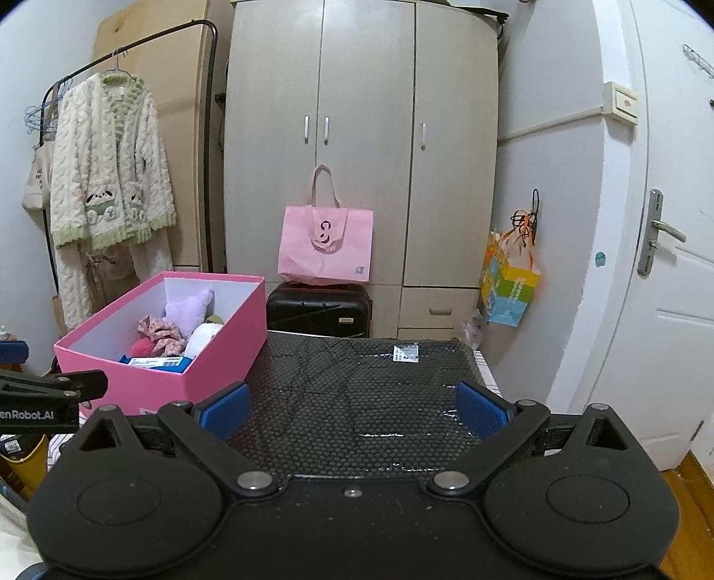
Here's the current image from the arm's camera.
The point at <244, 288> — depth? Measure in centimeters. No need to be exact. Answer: Roughly 53 centimeters
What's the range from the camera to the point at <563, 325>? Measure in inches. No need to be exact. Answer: Roughly 29 inches
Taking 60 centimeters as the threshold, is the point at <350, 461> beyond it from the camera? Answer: No
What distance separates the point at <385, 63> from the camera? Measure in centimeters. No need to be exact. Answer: Roughly 97 centimeters
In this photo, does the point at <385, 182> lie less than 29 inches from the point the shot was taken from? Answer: No
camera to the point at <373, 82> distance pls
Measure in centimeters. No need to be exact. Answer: Roughly 100 centimeters
